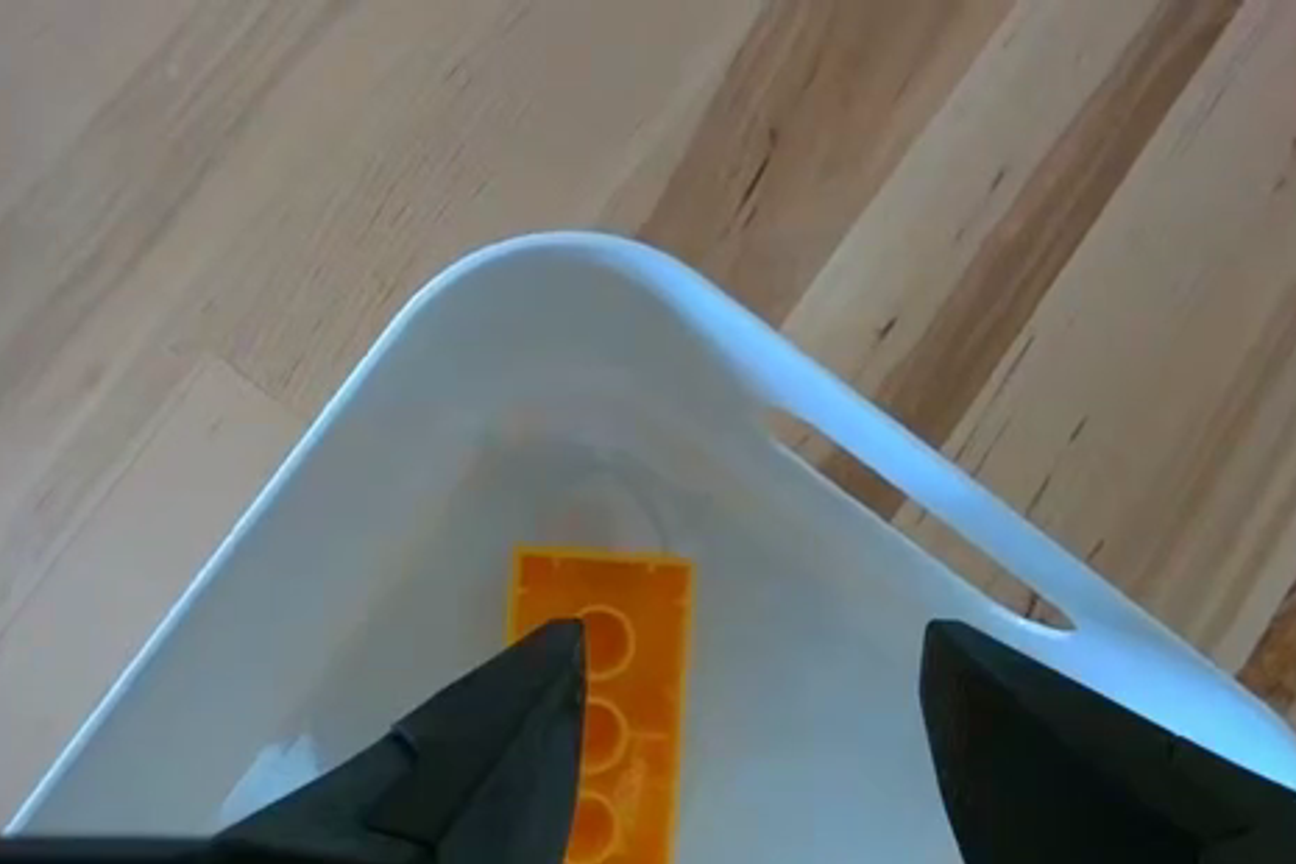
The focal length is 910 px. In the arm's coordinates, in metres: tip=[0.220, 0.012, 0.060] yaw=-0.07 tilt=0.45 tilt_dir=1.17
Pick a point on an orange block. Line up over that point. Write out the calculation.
Orange block: pixel (620, 589)
Spot straight below the gripper: (680, 629)
Offset right in the picture ≈ -0.015 m
Offset up in the picture ≈ 0.009 m
Picture right, in the arm's axes = (cos(yaw), sin(yaw)) = (cos(-0.07), sin(-0.07)) = (0.998, -0.070)
Picture up, in the arm's axes = (-sin(yaw), cos(yaw)) = (0.070, 0.998)
Move = offset right × picture right + offset up × picture up = -0.015 × (0.998, -0.070) + 0.009 × (0.070, 0.998) = (-0.014, 0.010) m
New position = tip + move = (0.220, 0.012) + (-0.014, 0.010) = (0.206, 0.022) m
Distance to move = √((-0.014)² + 0.010²) = 0.017 m
Lined up before the move (within 0.02 m)? 0.017 < 0.02, so yes
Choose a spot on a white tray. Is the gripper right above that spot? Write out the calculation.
White tray: pixel (547, 413)
Spot straight below the gripper: (680, 629)
Offset right in the picture ≈ -0.027 m
Offset up in the picture ≈ 0.044 m
Picture right, in the arm's axes = (cos(yaw), sin(yaw)) = (cos(-0.07), sin(-0.07)) = (0.998, -0.070)
Picture up, in the arm's axes = (-sin(yaw), cos(yaw)) = (0.070, 0.998)
Move = offset right × picture right + offset up × picture up = -0.027 × (0.998, -0.070) + 0.044 × (0.070, 0.998) = (-0.024, 0.046) m
New position = tip + move = (0.220, 0.012) + (-0.024, 0.046) = (0.196, 0.058) m
Distance to move = √((-0.024)² + 0.046²) = 0.052 m
Lined up (within 0.02 m)? 0.052 ≥ 0.02, so no
